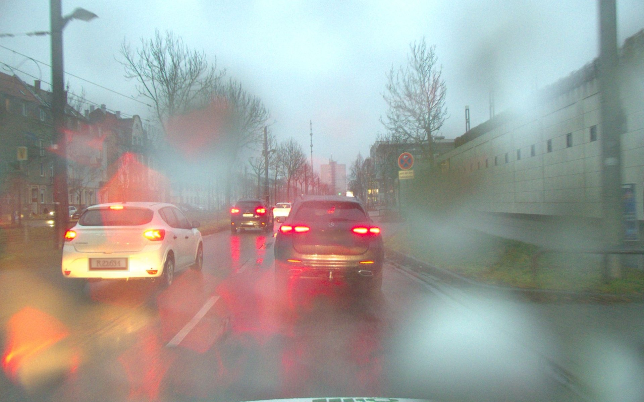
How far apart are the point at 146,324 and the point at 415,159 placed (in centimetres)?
1283

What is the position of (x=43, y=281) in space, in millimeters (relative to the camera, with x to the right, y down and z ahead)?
(-4212, 1186, 8031)

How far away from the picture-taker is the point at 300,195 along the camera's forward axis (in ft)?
28.0

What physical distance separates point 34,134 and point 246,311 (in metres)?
12.7

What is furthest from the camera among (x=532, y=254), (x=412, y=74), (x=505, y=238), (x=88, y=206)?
(x=412, y=74)

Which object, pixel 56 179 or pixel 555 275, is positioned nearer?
pixel 555 275

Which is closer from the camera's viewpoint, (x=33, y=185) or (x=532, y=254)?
(x=532, y=254)

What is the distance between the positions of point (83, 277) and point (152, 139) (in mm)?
44241

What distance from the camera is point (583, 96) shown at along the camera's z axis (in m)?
23.2

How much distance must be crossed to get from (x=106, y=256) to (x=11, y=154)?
35.4 feet

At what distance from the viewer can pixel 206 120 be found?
26.2 m

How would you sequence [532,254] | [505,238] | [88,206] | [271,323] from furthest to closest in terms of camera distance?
[505,238] → [532,254] → [88,206] → [271,323]

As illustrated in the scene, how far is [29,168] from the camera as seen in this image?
55.9ft

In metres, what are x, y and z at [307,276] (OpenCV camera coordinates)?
(-0.31, 1.15, 8.29)

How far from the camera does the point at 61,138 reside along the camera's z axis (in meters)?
17.4

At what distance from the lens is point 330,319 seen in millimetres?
8243

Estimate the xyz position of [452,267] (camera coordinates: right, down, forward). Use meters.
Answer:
(2.50, 1.33, 10.77)

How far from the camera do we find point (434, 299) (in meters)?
8.33

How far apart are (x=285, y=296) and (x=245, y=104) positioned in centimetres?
3112

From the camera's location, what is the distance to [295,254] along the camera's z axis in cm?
832

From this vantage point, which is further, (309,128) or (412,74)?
(412,74)

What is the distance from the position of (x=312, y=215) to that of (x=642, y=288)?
4810mm

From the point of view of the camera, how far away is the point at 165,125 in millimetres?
24038
